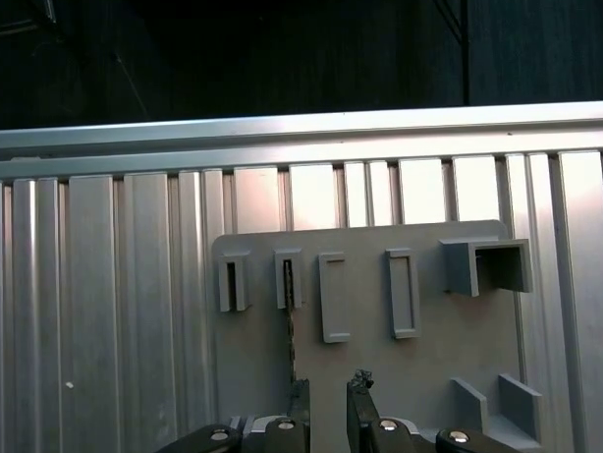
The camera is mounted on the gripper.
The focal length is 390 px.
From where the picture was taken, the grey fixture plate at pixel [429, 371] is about 27 cm away.
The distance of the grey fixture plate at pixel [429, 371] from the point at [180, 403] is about 17 cm.
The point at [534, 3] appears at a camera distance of 115 cm.
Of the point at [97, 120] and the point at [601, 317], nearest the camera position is the point at [601, 317].
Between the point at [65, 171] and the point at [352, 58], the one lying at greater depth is the point at [352, 58].
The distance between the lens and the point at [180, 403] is 27 cm.
